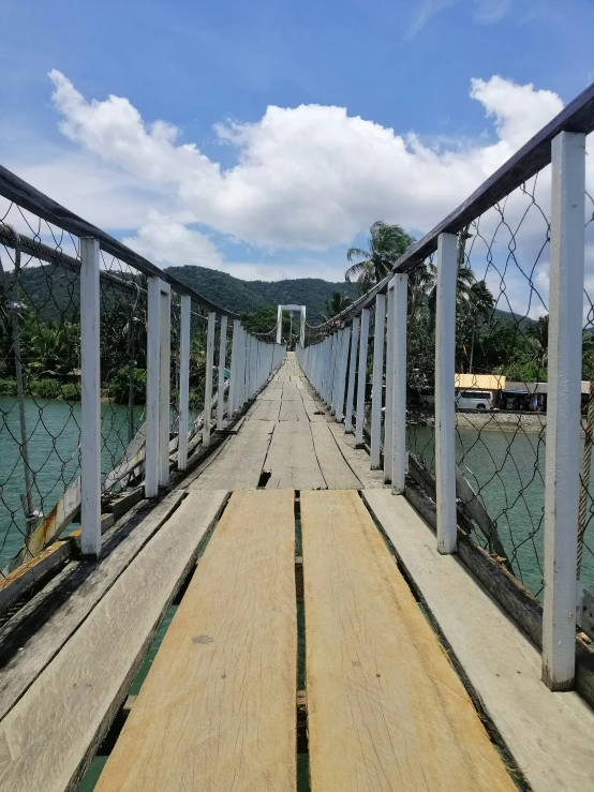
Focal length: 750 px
The wooden plank at (238, 460) has a width of 0.23m.
From the lens, the wooden plank at (238, 460) is about 3.70m away.
